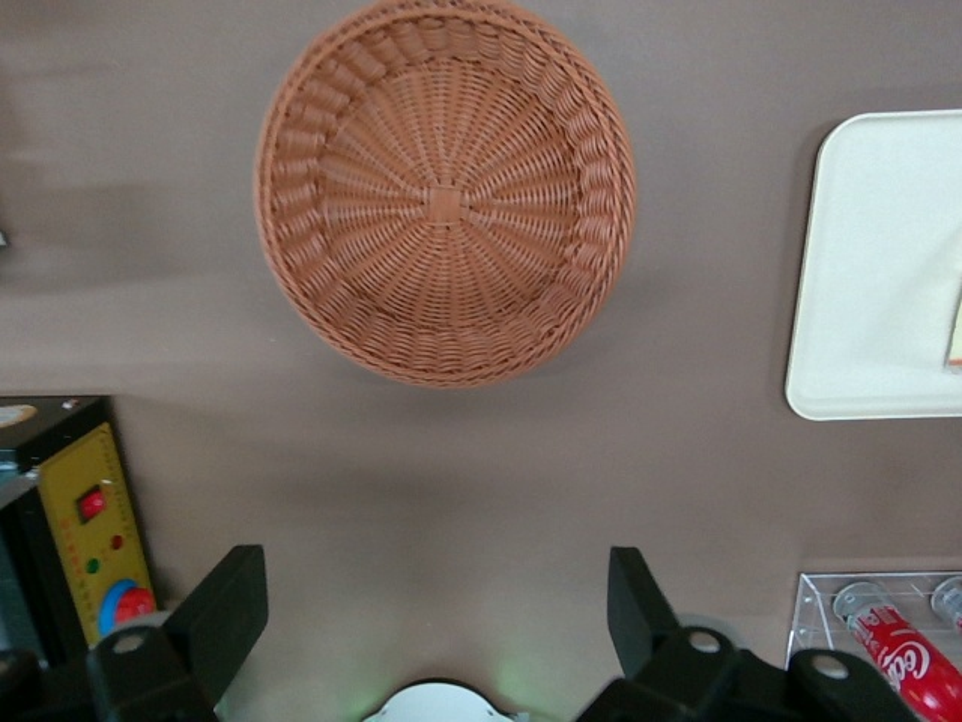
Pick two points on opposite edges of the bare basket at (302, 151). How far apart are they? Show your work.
Real size ≈ 28.9 cm
Edge pixels: (256, 193), (635, 193)
Size in the image = 635 − 256 = 379 px
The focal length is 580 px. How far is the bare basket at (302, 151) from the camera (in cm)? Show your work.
Depth = focal length × real size / size in the image = 580 × 28.9 / 379 = 44.2 cm
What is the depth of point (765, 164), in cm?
48.0
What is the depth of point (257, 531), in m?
0.612
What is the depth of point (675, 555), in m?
0.608
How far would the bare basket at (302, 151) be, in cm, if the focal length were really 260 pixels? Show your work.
Depth = focal length × real size / size in the image = 260 × 28.9 / 379 = 19.8 cm
